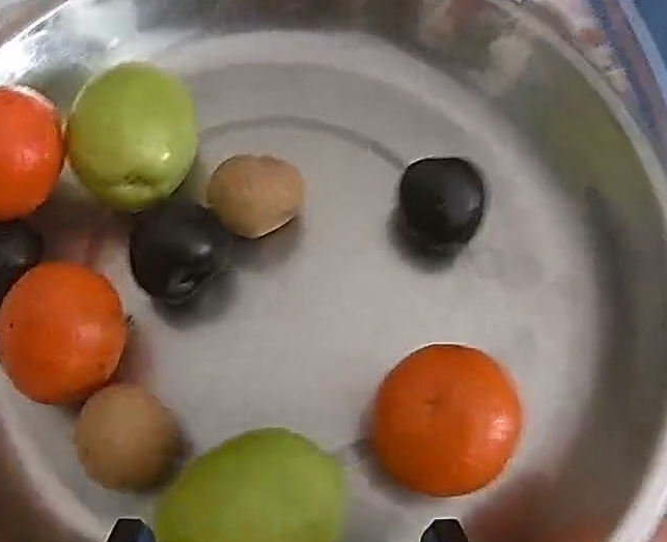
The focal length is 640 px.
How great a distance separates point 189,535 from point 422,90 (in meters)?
0.156

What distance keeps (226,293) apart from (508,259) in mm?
84

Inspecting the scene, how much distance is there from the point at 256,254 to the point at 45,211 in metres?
0.069

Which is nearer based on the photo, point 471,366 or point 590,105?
point 471,366

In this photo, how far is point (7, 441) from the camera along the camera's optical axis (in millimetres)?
154

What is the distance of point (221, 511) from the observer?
126mm

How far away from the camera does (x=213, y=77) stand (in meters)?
0.207

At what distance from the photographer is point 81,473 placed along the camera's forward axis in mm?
153

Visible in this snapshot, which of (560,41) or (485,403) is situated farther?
(560,41)

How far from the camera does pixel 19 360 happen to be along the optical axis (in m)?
0.140

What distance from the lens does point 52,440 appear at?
156 mm

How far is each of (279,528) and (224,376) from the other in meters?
0.051

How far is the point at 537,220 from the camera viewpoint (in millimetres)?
190

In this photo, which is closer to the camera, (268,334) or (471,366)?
(471,366)

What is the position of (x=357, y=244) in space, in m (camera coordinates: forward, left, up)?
(0.187, -0.007, 0.008)

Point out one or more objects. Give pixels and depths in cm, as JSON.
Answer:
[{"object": "orange", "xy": [447, 420], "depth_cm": 13.4}]

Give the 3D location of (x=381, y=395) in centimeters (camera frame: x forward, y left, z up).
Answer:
(14.7, -1.1, -2.9)

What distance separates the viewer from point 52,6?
0.181 m
